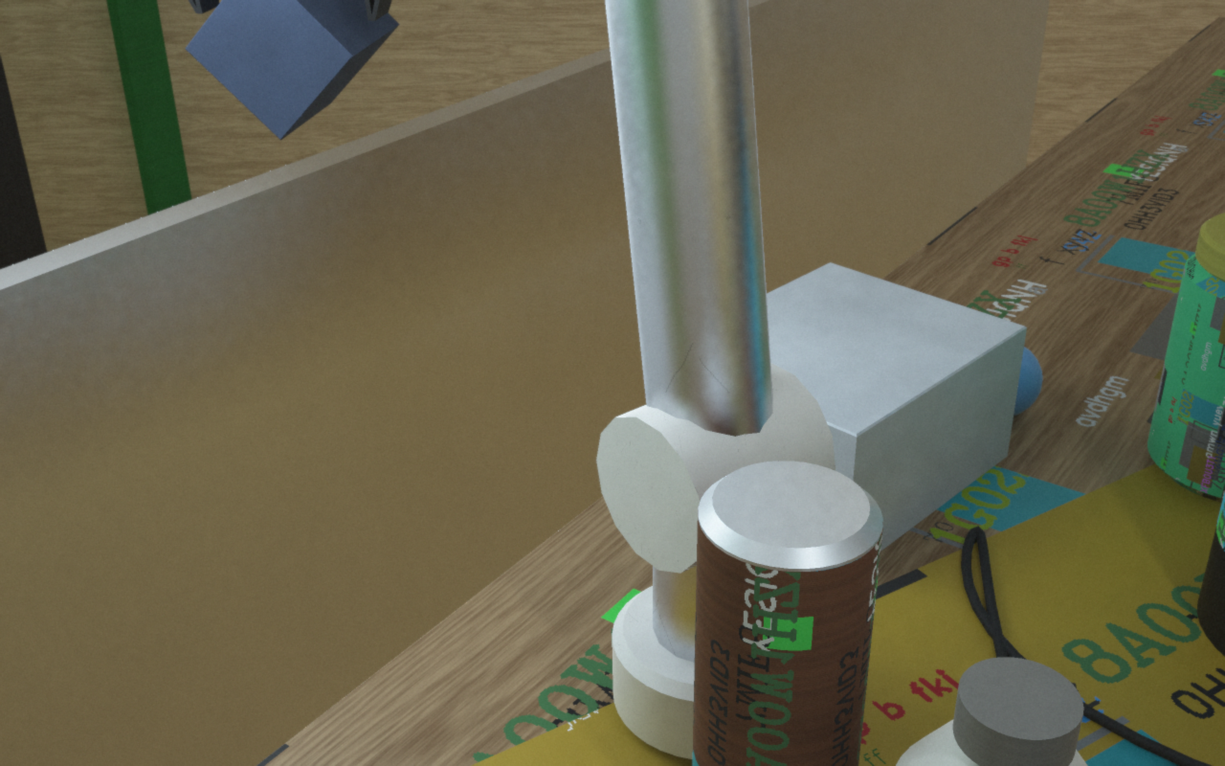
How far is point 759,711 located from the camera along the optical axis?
38.1 centimetres

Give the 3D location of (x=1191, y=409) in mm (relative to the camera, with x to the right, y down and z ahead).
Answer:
(265, 12, 599)

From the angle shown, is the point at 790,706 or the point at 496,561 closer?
the point at 790,706

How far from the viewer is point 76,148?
2.890 metres

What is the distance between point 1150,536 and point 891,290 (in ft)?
0.549

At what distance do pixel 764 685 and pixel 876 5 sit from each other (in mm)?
929

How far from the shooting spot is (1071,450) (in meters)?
0.655

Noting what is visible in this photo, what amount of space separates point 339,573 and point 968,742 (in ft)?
1.715

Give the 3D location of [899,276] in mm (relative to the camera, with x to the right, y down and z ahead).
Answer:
(185, -69, 846)

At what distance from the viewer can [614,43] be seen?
1.277ft

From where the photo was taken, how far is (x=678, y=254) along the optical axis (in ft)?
1.313

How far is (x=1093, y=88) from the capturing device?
2780 mm

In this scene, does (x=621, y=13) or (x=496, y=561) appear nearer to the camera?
(x=621, y=13)

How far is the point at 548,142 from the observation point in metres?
0.837

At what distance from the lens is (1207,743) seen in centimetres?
47.5

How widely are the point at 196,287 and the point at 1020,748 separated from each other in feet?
1.513

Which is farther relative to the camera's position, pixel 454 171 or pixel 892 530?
pixel 454 171
